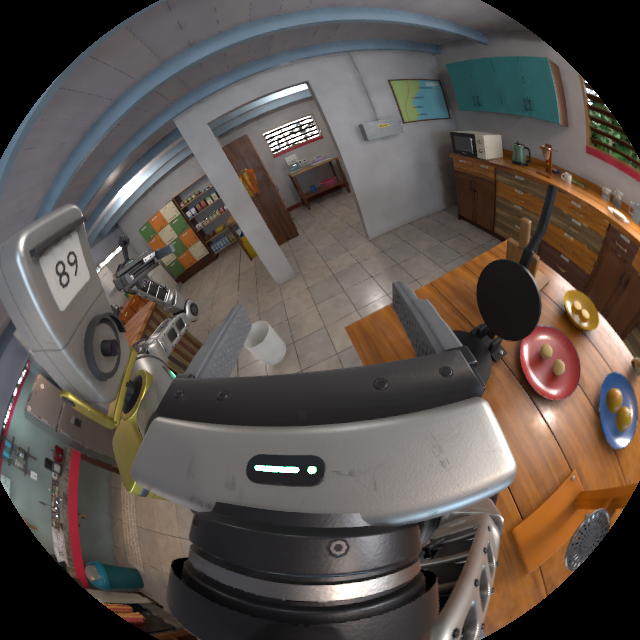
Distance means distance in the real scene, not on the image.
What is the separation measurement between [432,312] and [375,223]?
8.826ft

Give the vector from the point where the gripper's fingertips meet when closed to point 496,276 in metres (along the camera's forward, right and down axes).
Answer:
(0.206, 0.391, -0.085)

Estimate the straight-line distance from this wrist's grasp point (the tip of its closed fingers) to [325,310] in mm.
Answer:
1894

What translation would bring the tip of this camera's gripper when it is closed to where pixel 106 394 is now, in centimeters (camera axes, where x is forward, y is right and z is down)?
(2.2, -28.4, 11.0)

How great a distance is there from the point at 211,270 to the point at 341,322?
353.3cm

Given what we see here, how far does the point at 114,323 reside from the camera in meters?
0.217

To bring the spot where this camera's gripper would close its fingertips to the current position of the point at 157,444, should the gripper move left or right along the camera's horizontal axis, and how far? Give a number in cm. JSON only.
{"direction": "left", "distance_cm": 5.0}

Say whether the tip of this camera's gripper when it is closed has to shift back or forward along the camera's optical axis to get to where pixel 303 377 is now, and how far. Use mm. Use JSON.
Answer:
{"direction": "back", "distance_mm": 87}

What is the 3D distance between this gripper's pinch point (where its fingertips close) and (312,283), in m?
2.280

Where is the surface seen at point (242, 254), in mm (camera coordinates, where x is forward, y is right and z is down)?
(3911, -1518, -1283)

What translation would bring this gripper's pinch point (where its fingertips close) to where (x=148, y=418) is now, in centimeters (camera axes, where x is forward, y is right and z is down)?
(5.4, -23.1, 14.5)

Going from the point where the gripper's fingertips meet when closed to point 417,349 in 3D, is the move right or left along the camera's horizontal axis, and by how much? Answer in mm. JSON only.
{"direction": "right", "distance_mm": 52}

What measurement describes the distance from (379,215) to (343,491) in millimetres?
2777

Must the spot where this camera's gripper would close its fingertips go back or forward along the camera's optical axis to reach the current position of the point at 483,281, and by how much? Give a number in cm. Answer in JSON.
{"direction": "forward", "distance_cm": 25.0}

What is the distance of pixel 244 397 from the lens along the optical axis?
0.062m

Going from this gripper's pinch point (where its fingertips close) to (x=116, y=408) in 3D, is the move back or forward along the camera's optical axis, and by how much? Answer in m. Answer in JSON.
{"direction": "forward", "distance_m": 0.048}

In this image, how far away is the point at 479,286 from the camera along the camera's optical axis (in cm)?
41.9

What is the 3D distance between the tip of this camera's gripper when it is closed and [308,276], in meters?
2.420

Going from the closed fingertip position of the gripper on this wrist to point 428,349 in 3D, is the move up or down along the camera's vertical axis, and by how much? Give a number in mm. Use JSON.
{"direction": "down", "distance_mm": 24}

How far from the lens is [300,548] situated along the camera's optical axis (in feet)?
0.068
